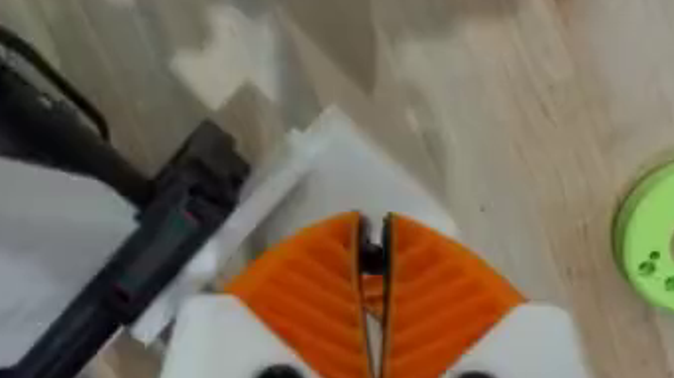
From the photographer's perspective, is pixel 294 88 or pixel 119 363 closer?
pixel 294 88

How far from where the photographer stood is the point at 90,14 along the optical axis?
0.376 metres

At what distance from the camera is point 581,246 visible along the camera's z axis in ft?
1.373

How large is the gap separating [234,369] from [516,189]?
0.969 feet

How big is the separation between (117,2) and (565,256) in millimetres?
284

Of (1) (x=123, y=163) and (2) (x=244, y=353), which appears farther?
(1) (x=123, y=163)

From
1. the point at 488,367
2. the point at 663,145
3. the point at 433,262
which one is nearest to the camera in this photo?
the point at 488,367

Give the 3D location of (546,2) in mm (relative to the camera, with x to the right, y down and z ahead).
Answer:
(111, -99, 382)

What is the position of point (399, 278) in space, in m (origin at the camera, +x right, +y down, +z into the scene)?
(0.015, 0.021, 0.168)

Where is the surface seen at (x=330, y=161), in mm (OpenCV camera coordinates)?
(-2, -8, 213)

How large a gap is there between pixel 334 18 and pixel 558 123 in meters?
0.136

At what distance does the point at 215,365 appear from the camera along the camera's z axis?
0.468 feet

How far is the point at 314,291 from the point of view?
0.546 ft

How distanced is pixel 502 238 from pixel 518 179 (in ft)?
0.118

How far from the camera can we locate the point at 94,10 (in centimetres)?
37.5

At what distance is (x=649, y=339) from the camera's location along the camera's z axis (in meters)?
0.436

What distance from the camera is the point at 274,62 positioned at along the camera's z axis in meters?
0.385

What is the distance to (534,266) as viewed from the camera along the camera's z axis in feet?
1.380

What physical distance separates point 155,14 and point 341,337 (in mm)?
269

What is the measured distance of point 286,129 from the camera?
39.5 cm

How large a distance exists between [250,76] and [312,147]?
18.7 centimetres

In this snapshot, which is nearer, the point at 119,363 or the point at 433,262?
the point at 433,262

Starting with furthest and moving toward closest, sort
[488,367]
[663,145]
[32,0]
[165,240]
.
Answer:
1. [663,145]
2. [32,0]
3. [165,240]
4. [488,367]
